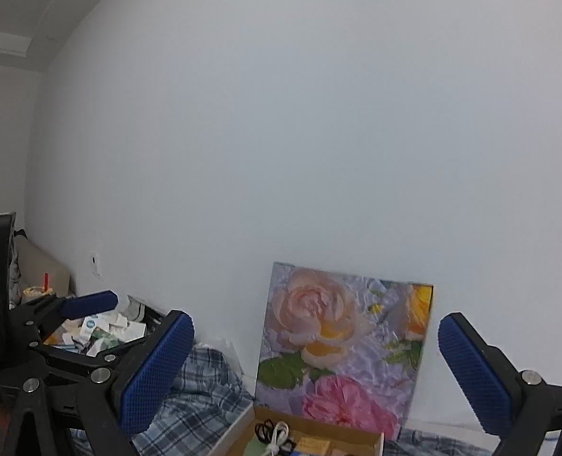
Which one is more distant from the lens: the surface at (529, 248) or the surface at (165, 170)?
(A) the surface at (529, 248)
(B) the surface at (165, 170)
B

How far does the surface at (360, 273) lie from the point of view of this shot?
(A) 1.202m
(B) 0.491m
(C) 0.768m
B

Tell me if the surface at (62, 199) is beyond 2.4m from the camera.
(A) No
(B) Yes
A

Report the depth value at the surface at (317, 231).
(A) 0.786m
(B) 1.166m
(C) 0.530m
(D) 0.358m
C

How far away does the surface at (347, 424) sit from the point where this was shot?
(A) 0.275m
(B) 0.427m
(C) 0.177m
B

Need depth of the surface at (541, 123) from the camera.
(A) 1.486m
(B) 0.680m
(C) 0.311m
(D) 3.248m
C

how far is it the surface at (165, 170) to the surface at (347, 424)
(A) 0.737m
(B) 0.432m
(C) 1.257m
A

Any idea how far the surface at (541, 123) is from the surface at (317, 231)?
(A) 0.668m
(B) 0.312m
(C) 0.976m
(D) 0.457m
D

